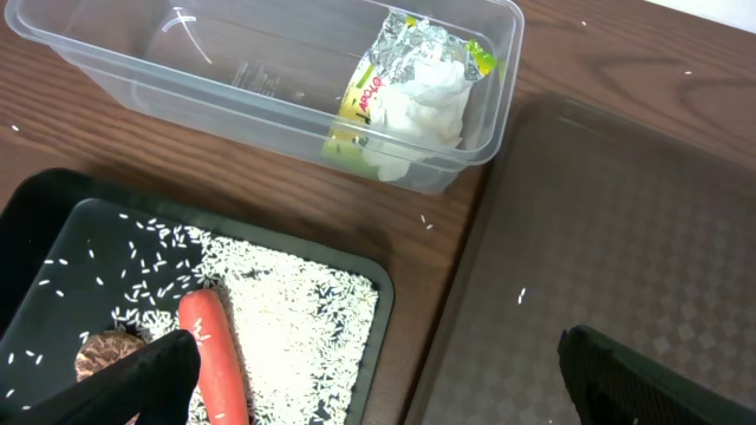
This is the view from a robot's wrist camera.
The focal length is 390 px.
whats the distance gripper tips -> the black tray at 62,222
Approximately 313 millimeters.
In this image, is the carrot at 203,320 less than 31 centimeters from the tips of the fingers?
Yes.
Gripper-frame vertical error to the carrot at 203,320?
105 millimeters down.
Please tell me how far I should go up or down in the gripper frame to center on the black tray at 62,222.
62 millimeters down.
